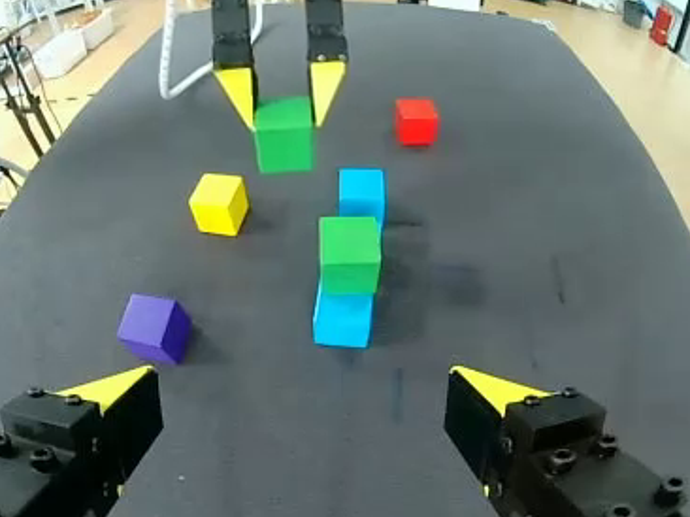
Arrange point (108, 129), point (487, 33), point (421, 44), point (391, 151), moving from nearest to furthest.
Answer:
1. point (391, 151)
2. point (108, 129)
3. point (421, 44)
4. point (487, 33)

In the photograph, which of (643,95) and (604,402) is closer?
(604,402)

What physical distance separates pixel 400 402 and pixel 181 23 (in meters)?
0.65

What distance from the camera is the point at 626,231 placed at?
0.912 ft

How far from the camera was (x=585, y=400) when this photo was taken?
0.07 m

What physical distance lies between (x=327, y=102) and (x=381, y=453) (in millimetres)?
190

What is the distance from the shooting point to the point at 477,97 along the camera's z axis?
38.7 centimetres

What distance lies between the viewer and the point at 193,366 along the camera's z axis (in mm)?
217

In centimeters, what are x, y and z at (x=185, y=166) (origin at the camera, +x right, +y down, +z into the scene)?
(-13.8, -7.9, 32.0)

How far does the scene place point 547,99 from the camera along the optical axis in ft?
1.29

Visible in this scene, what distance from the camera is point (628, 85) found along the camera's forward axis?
6.573ft

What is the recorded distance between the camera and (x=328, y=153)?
328mm

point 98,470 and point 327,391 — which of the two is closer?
point 98,470

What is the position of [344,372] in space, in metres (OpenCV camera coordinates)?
(0.000, 0.064, 0.218)

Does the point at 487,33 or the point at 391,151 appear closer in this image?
the point at 391,151

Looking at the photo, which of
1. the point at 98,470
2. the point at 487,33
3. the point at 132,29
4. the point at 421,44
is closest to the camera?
the point at 98,470

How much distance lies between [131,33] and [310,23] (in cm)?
326.6

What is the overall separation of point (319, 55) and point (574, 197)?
0.797 ft

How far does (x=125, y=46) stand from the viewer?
2.31m

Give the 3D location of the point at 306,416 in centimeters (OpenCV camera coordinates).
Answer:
(-2.0, 8.5, 20.2)

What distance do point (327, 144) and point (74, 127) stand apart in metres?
0.31

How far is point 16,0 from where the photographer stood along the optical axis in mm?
1536
